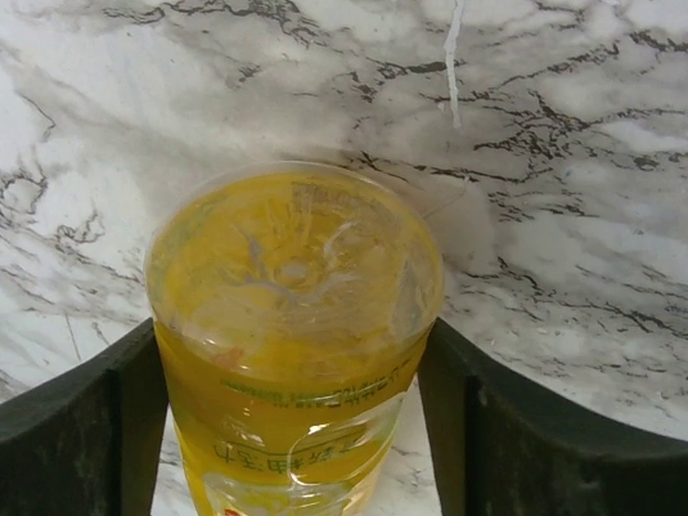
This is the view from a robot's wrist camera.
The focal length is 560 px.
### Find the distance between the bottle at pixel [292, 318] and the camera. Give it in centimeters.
11.4

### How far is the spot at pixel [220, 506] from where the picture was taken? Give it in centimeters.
14.4

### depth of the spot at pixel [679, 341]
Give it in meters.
0.153

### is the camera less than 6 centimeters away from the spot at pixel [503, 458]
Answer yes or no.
No

